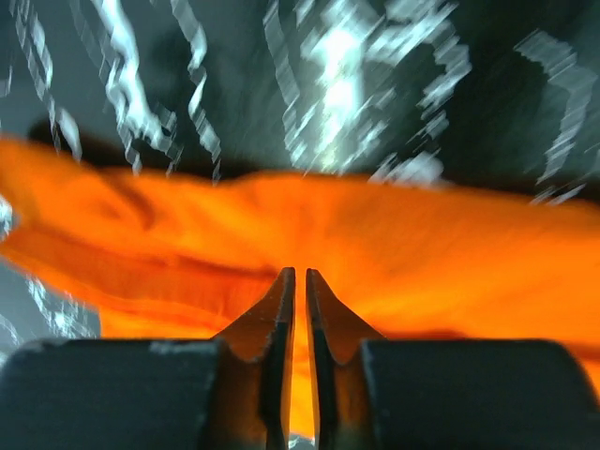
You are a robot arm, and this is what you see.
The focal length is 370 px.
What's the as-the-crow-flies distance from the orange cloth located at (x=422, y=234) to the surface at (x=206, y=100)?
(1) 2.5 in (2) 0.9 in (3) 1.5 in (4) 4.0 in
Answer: 4
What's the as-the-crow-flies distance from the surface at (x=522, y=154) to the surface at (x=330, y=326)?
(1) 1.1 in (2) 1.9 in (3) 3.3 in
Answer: 3
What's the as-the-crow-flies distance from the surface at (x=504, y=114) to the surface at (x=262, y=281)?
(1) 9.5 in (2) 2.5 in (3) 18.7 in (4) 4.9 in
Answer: 4
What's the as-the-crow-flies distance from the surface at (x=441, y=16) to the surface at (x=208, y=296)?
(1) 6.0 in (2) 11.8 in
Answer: 1
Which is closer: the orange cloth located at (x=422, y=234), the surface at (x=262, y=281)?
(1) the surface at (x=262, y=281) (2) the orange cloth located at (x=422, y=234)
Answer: 2
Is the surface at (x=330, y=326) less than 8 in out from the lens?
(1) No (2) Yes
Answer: 2
